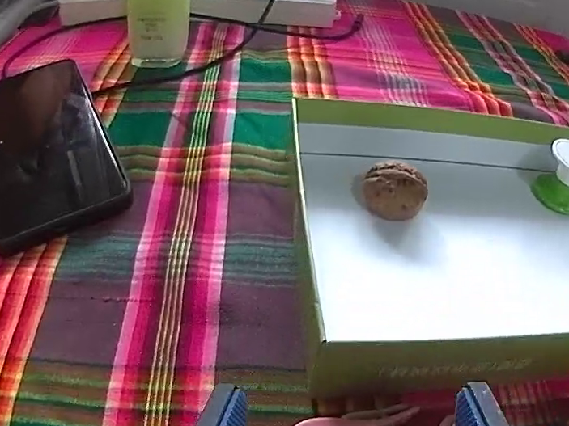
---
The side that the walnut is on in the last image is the right.
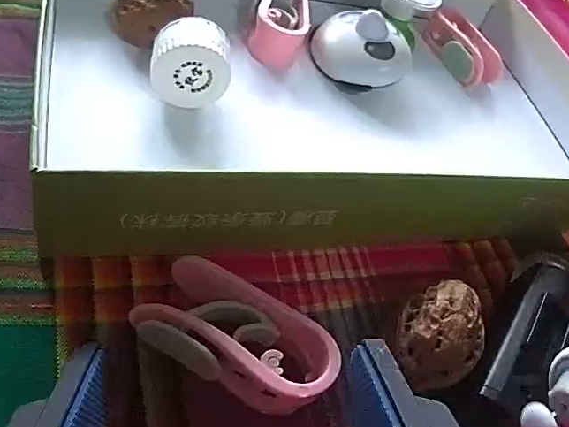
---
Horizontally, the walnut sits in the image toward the left.
